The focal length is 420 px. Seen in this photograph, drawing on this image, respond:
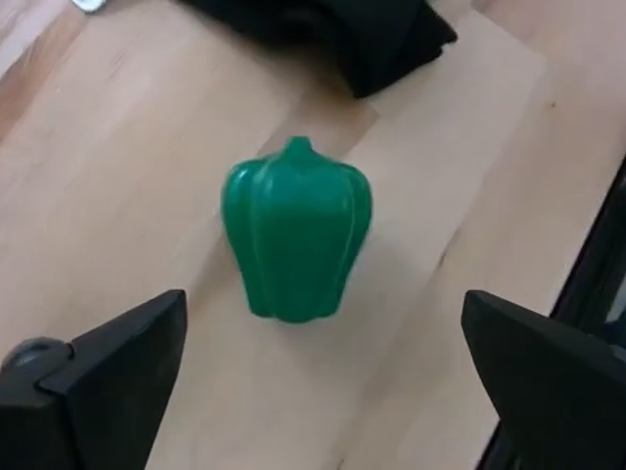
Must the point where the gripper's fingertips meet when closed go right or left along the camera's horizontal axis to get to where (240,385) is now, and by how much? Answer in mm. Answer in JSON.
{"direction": "left", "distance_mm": 32}

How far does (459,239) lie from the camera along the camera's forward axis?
0.570 ft

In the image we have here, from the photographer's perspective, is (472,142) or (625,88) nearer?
(472,142)

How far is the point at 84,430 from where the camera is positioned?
0.199 ft

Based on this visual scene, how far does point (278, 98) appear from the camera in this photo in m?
0.17

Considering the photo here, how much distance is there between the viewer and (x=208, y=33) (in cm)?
16.8

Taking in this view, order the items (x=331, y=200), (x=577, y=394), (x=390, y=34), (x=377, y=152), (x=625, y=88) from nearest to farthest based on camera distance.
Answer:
1. (x=577, y=394)
2. (x=331, y=200)
3. (x=390, y=34)
4. (x=377, y=152)
5. (x=625, y=88)

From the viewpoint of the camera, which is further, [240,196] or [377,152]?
[377,152]

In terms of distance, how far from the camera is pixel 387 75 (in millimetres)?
167

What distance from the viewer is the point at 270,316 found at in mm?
134

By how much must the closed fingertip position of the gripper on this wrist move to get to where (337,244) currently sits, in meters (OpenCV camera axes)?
(0.001, -0.017, 0.013)

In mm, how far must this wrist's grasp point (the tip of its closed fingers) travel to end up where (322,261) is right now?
19

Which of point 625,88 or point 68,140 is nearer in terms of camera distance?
point 68,140

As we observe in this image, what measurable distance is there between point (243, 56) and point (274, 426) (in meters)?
0.14

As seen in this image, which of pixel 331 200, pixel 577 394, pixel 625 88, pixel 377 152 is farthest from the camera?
pixel 625 88

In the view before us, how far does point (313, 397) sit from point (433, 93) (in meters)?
0.13

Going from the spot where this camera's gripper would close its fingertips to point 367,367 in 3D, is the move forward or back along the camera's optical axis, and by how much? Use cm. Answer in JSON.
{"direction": "forward", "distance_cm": 5.0}

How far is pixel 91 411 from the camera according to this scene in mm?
63

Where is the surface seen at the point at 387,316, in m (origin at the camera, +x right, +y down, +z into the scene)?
(0.029, 0.031, 0.163)

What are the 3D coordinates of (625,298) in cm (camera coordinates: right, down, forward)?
(13.1, 2.7, 18.0)

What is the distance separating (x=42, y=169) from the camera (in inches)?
5.96

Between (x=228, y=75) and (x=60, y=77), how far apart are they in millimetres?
64

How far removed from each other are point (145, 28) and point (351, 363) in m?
0.15

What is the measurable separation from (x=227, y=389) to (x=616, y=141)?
20.0cm

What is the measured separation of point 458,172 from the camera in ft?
0.58

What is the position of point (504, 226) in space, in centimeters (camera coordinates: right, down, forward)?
(7.9, -0.3, 17.8)

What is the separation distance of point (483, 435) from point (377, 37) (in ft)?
0.50
